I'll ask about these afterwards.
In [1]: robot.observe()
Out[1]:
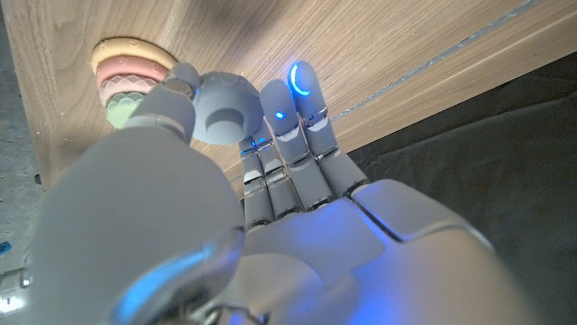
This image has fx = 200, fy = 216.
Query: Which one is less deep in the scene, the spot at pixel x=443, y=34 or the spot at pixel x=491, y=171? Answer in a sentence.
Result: That's the spot at pixel x=443, y=34.
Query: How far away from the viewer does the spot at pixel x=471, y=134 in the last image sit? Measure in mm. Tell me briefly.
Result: 488 mm from the camera.
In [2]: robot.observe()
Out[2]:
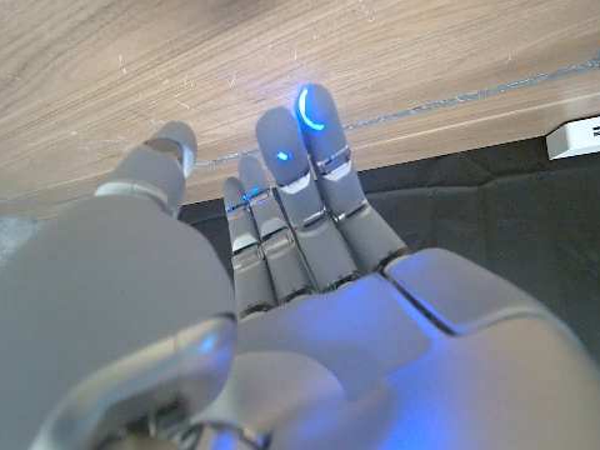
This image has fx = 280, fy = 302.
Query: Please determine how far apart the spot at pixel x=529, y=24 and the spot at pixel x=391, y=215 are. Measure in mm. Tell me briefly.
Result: Estimated: 407 mm.
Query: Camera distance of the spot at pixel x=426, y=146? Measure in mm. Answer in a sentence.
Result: I'd estimate 539 mm.
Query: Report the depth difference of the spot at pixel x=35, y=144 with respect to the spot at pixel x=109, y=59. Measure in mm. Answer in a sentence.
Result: The gap is 131 mm.
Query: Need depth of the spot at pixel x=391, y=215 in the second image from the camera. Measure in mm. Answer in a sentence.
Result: It's 632 mm away.
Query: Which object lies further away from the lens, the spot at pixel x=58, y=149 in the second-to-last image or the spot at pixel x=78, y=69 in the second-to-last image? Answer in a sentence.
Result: I think the spot at pixel x=58, y=149 in the second-to-last image.
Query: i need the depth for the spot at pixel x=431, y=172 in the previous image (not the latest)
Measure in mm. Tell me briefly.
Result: About 537 mm from the camera.
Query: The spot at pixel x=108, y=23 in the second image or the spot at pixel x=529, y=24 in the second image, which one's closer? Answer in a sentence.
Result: Pretty sure it's the spot at pixel x=108, y=23 in the second image.
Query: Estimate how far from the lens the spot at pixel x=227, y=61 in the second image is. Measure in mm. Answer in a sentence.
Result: That's 251 mm.
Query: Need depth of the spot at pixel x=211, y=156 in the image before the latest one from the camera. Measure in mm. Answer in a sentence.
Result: The depth is 530 mm.
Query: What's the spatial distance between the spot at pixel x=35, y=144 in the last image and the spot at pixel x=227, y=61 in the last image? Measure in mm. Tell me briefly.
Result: approx 308 mm
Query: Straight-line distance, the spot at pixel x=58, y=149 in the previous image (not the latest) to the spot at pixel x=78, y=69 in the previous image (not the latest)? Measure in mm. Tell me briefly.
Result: Estimated: 235 mm.
